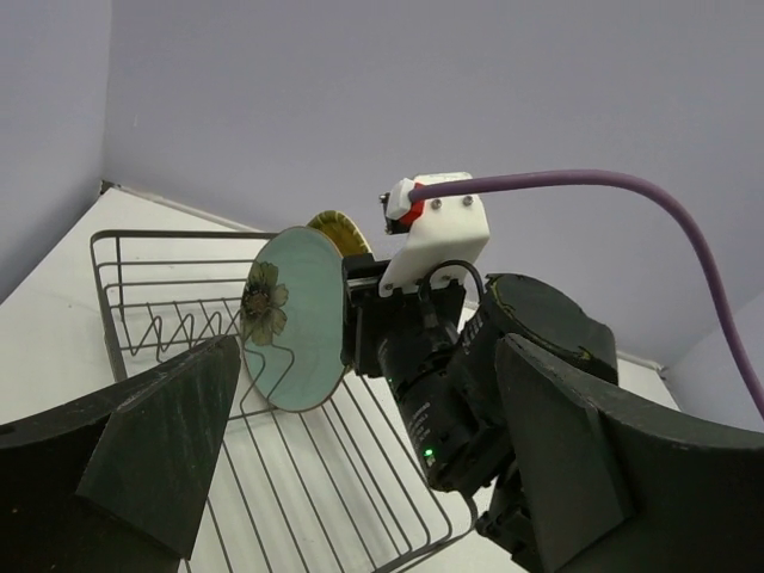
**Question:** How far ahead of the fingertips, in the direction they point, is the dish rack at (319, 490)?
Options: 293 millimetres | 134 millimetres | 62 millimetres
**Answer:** 62 millimetres

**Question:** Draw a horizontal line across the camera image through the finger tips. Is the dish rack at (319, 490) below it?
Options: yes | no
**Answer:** yes

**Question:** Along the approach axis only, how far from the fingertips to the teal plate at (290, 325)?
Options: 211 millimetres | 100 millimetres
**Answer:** 211 millimetres

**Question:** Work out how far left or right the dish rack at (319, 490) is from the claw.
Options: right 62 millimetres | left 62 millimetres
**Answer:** left 62 millimetres

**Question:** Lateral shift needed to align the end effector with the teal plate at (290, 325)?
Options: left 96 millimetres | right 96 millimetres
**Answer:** left 96 millimetres

